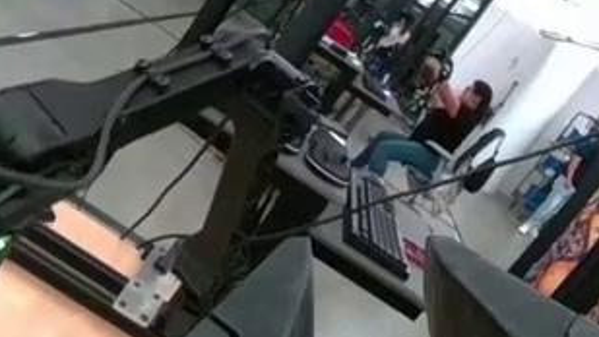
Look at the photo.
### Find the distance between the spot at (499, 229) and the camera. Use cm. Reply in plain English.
I'd estimate 532 cm.

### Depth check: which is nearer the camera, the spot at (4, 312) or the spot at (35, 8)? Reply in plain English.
I'd say the spot at (4, 312).

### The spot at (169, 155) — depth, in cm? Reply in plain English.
The camera is 351 cm from the spot at (169, 155).

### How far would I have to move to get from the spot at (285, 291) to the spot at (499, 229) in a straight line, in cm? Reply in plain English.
~553 cm

